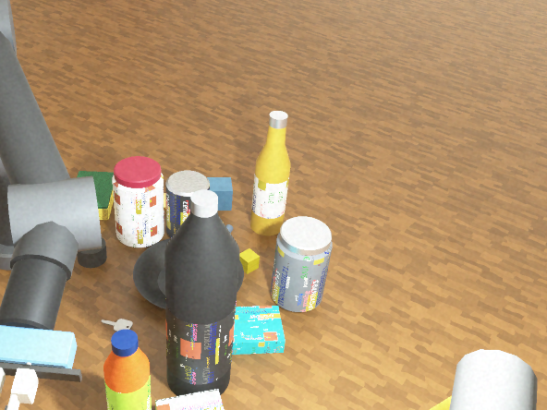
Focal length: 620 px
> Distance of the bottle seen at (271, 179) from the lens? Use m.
1.052 m
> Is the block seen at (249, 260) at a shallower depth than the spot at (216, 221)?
no
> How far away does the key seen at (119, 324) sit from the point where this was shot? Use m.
0.925 m
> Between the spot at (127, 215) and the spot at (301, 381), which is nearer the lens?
the spot at (301, 381)
